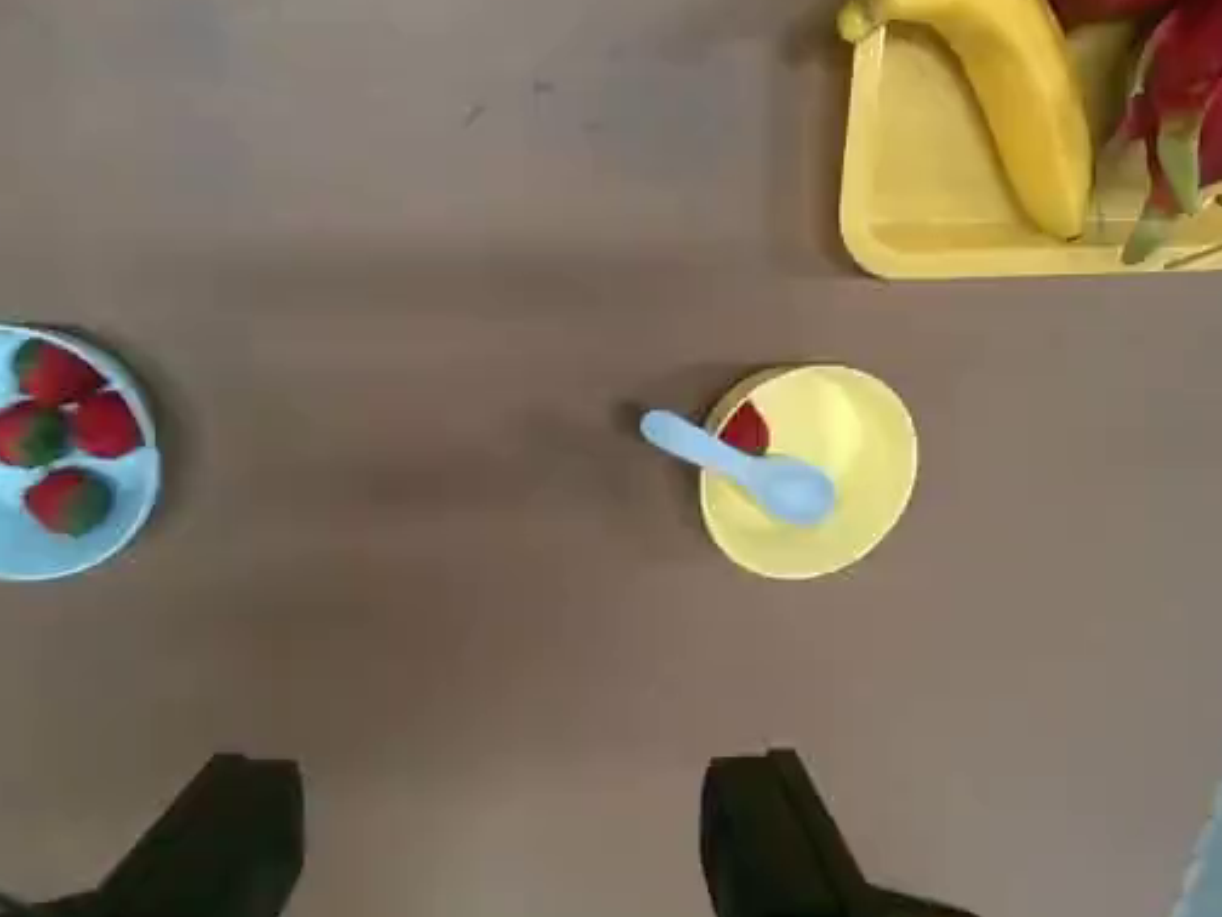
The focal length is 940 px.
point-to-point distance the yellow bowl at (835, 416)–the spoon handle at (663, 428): 5 inches
